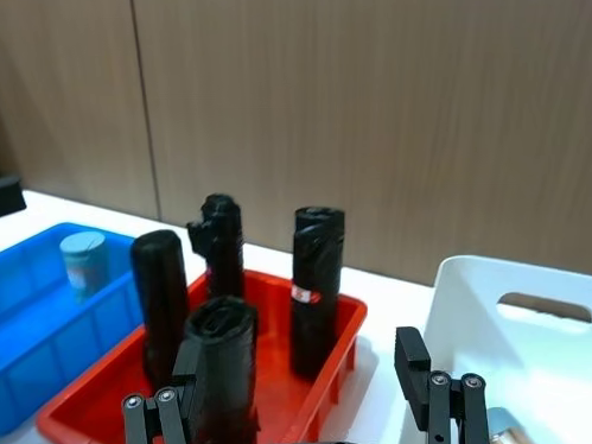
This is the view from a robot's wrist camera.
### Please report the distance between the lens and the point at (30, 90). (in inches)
29.9 in

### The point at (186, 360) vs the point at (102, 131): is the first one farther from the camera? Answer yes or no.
no

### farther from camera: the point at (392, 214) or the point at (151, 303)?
the point at (392, 214)

